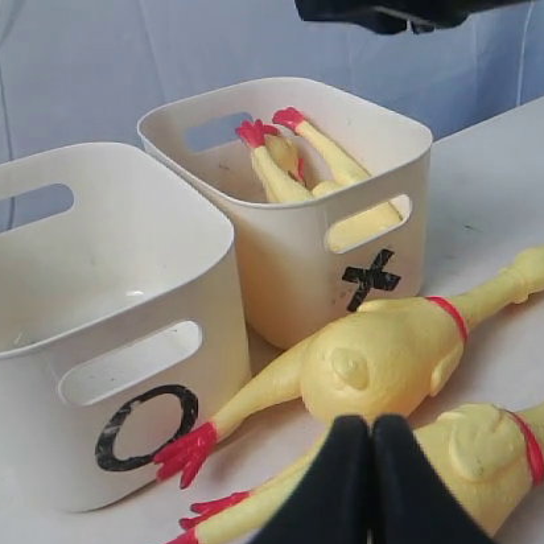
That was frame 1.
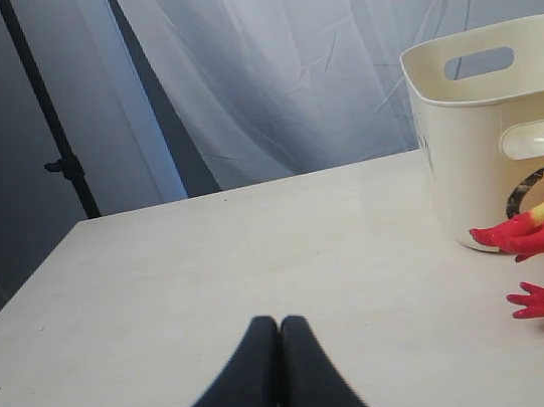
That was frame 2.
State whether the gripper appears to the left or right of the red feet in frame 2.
Left

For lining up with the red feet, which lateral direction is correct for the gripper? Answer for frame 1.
Left

